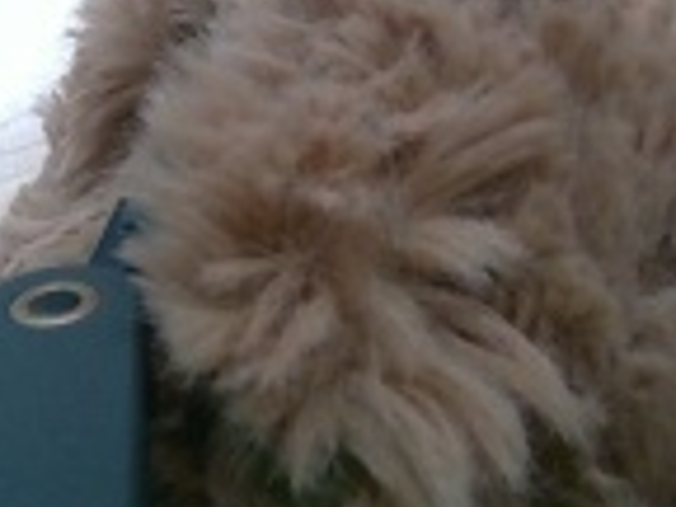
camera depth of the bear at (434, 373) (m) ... 0.067
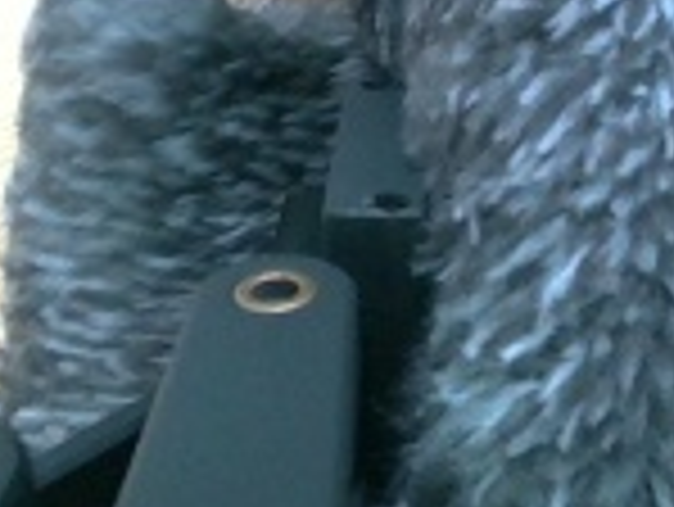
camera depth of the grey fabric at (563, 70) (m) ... 0.073
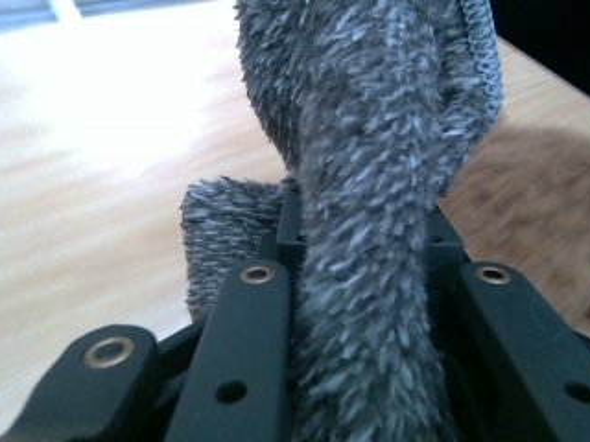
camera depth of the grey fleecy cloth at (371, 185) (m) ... 0.073
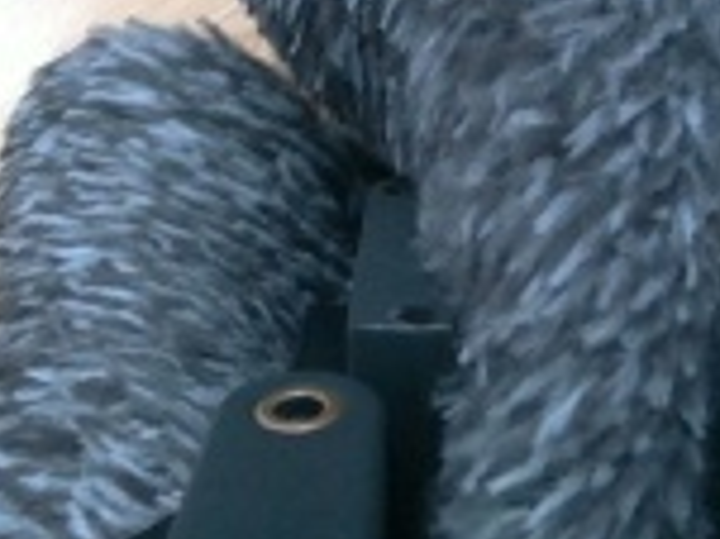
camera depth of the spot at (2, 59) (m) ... 0.267
